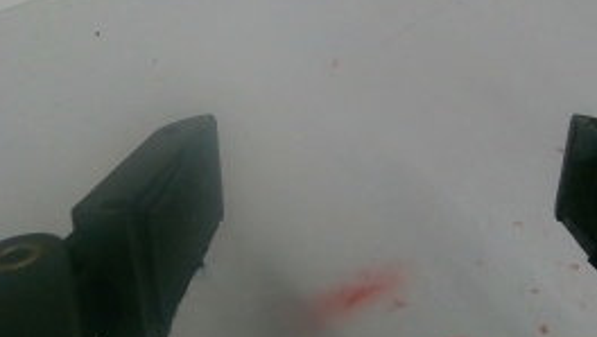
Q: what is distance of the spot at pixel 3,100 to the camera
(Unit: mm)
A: 148 mm
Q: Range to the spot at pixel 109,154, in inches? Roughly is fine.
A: 6 in
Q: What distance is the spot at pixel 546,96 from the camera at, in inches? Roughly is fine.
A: 8 in
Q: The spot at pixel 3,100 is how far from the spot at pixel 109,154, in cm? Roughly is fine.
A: 3 cm
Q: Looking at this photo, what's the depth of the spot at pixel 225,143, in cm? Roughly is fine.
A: 16 cm
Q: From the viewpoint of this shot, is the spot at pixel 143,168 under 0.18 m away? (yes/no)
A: yes
